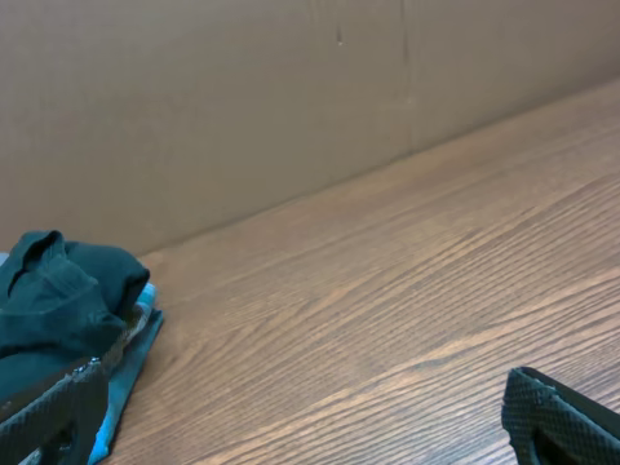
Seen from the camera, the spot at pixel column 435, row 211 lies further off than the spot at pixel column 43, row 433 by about 428 mm.
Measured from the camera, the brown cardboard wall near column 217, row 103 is 545 mm away.
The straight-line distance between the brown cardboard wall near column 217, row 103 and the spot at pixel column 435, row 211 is 308 mm.
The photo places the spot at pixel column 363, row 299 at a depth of 393 mm.
